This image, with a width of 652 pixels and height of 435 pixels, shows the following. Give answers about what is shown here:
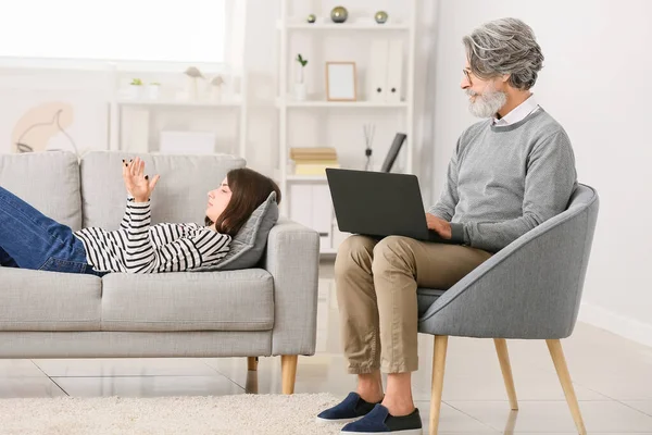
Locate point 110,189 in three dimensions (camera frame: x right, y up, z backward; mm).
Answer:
(-752, 97, -5634)

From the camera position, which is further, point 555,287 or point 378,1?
point 378,1

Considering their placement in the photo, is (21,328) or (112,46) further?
(112,46)

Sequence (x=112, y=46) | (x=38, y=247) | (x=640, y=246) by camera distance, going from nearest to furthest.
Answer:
(x=38, y=247) → (x=640, y=246) → (x=112, y=46)

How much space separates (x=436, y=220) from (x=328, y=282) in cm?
452

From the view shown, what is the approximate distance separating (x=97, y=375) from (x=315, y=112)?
5226 millimetres

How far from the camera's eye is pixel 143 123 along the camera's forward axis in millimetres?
9912

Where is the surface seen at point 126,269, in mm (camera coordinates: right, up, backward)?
(-610, -158, -4939)

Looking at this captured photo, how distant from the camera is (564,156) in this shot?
435 cm

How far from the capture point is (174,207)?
18.5 ft

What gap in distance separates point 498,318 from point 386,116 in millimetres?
6416

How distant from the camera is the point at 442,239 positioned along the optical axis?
4.50 metres

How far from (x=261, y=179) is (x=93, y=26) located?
5.08m

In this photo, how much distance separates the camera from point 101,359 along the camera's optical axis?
600 cm

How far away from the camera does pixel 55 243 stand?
16.7 ft

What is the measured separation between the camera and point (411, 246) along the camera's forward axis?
4329 millimetres

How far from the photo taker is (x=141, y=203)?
195 inches

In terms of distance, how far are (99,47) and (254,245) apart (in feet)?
17.2

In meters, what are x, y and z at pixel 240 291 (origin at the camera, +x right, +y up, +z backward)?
(-0.26, -0.22, -4.84)

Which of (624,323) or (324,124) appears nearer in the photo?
(624,323)

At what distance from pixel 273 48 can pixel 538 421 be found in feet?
19.1

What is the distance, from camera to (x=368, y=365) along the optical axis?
4.47 metres

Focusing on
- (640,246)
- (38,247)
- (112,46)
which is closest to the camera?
(38,247)
